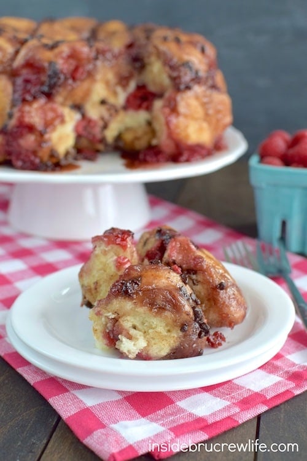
<question>the depth at the cake stand pedestal base? Give it in centimeters. Number only.</question>
<answer>78.1</answer>
<question>the depth at the pull-apart bread roll @ <150, 316>? Give it in centimeters. Number only.</question>
<answer>52.2</answer>
<question>the depth at the stacked white plate @ <80, 359>? Give it in centimeters. Number only.</question>
<answer>51.4</answer>
<question>the depth at the fresh raspberry @ <272, 147>? Give it in centimeters. Number only.</question>
<answer>76.4</answer>
